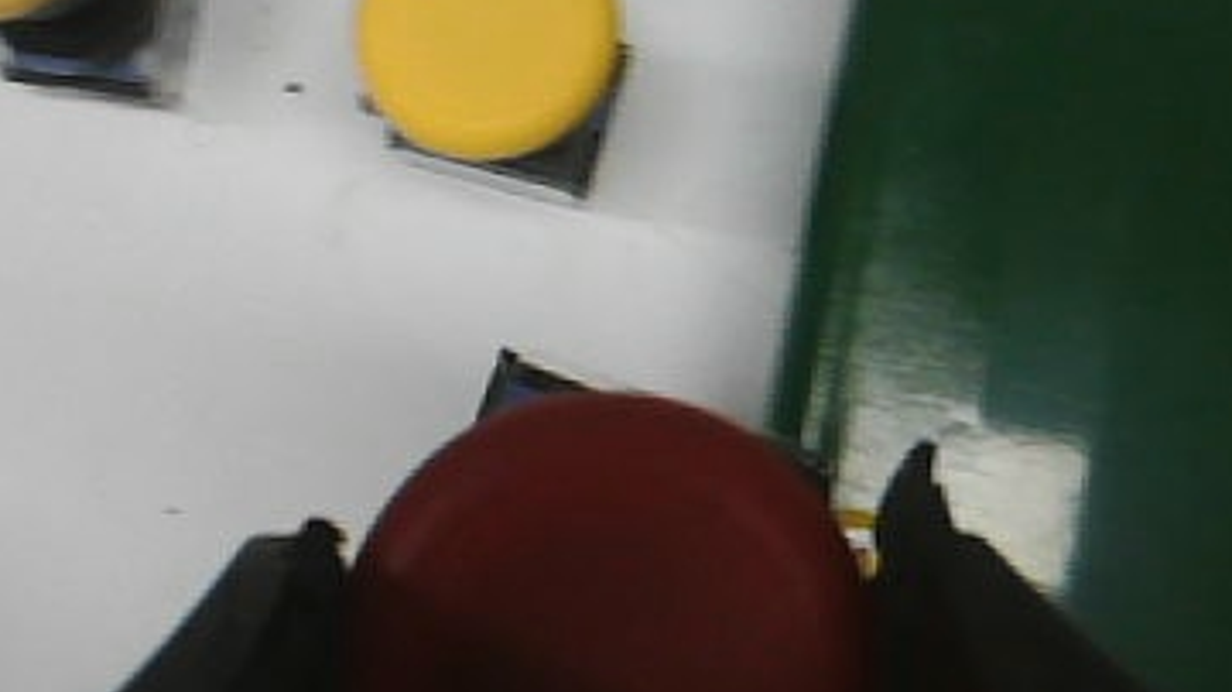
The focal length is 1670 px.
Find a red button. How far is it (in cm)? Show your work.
Location: (610, 632)
Endpoints: (354, 673), (867, 673)
Size in the image = 867 - 354 = 513 px
True size ≈ 3.6 cm
Distance = focal length × true size / size in the image = 1670 × 3.6 / 513 = 11.7 cm
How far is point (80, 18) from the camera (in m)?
0.274
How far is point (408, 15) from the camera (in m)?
0.237
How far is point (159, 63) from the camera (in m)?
0.297
